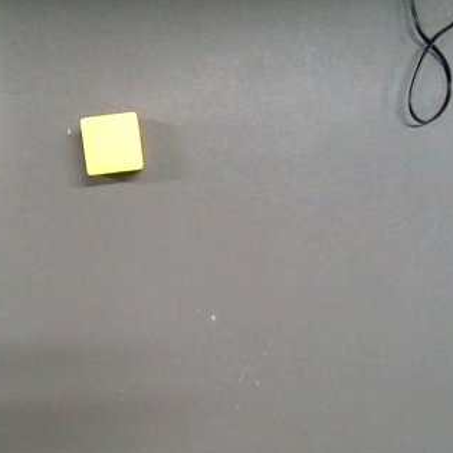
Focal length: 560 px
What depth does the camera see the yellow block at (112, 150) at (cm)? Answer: Somewhere near 50.0 centimeters.
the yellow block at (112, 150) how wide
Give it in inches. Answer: 2.0 inches
